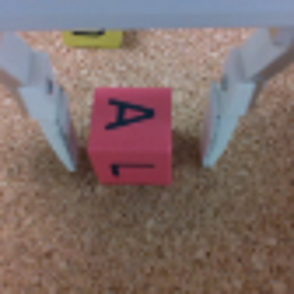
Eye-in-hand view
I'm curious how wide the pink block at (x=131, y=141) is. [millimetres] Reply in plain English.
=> The true width of the pink block at (x=131, y=141) is 34 millimetres.
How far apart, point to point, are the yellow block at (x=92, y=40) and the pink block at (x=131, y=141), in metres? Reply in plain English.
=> In the real scene, the yellow block at (x=92, y=40) and the pink block at (x=131, y=141) are separated by 0.093 metres, point to point.
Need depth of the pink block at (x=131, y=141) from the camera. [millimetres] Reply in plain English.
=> In this image, the depth of the pink block at (x=131, y=141) is roughly 160 millimetres.
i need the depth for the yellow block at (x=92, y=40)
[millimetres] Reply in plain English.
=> The camera is separated from the yellow block at (x=92, y=40) by 224 millimetres.
